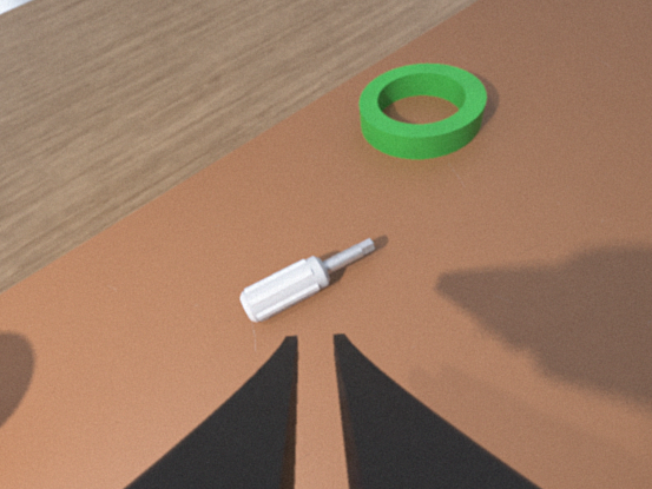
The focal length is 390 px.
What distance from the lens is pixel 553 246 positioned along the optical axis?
0.27 meters

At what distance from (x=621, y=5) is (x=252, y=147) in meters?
0.43

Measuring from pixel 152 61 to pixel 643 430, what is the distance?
8.605 feet

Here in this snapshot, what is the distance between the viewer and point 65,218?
1.55 meters

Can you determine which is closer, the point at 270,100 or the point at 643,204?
the point at 643,204

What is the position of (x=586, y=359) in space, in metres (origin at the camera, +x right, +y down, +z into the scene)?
(0.147, 0.065, 0.229)

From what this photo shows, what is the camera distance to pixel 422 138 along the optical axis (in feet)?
1.06

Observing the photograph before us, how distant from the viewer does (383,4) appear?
7.327ft

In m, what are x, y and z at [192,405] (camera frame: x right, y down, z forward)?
(-0.083, 0.100, 0.243)

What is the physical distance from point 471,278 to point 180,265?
0.22m

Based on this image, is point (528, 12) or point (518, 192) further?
point (528, 12)

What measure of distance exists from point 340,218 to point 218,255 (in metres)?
0.10

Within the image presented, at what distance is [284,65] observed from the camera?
2002 mm

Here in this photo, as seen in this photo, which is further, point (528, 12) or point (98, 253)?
point (528, 12)

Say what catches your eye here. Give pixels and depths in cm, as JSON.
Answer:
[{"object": "screwdriver", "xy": [296, 283], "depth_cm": 25.9}]

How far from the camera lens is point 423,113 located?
0.38m

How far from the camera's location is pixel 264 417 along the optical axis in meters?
0.09

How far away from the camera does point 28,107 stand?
7.048 ft
